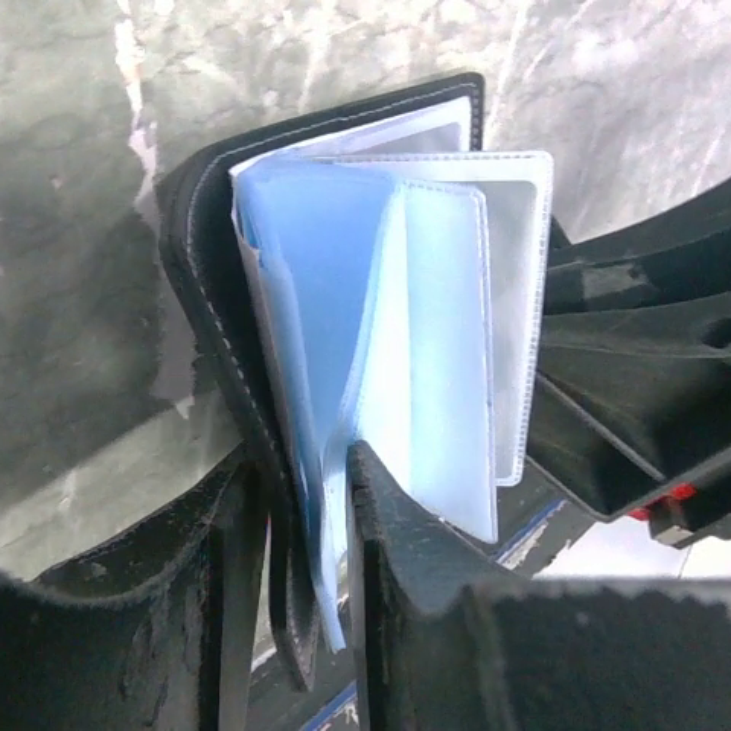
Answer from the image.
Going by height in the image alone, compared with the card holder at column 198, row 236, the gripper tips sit lower.
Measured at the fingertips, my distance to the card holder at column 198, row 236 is 0.05 m.
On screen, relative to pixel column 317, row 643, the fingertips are higher.
